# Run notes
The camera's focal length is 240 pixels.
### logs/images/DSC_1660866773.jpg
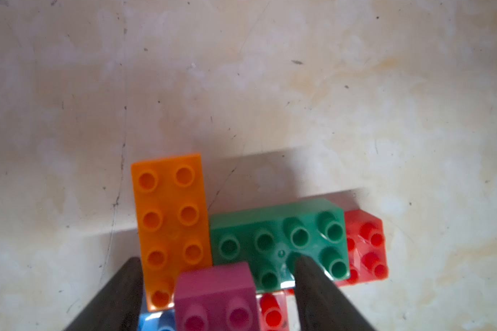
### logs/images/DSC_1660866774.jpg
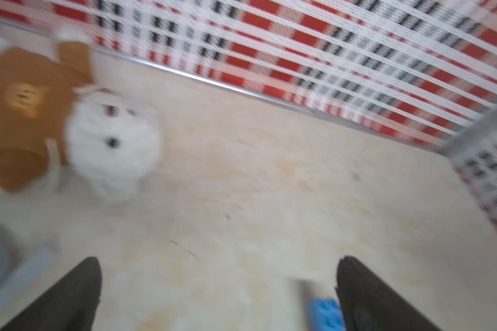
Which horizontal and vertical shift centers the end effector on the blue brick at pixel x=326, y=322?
Right 4.9 inches, down 8.5 inches.
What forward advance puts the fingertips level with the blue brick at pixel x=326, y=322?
About 3.6 inches.
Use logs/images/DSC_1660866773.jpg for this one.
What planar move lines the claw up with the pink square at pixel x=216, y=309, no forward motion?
Left 0.0 inches, down 0.2 inches.
